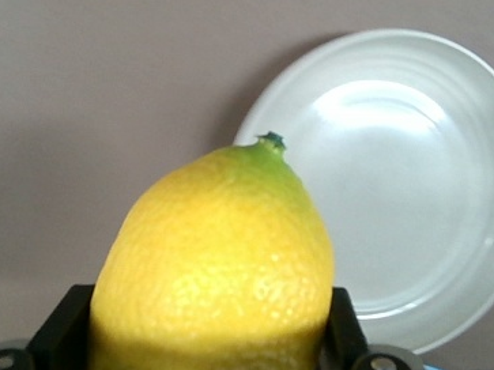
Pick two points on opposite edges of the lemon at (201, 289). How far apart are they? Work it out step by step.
Real span ≈ 6.2 cm
Edges: (95, 289), (331, 289)
Span in the image = 331 - 95 = 236 px
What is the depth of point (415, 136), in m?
0.32
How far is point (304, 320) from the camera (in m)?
0.13
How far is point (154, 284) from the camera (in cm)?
12.7
